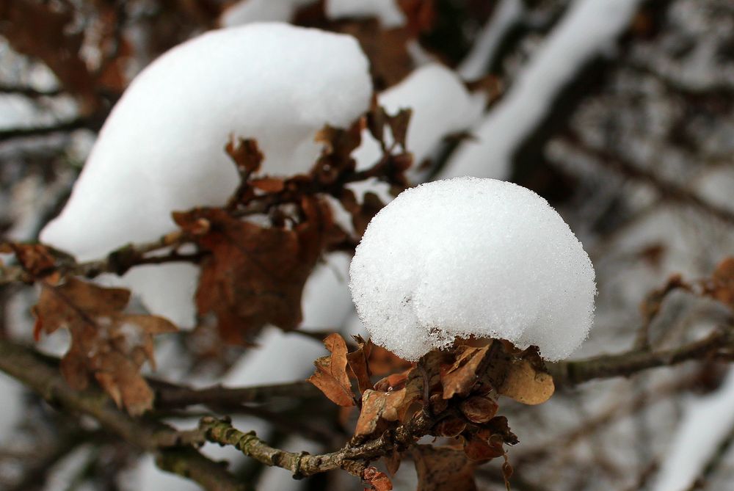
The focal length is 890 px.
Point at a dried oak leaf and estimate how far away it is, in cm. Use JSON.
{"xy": [255, 267], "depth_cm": 36.3}
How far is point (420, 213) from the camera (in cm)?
26.4
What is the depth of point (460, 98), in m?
0.463
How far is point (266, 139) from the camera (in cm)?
37.3
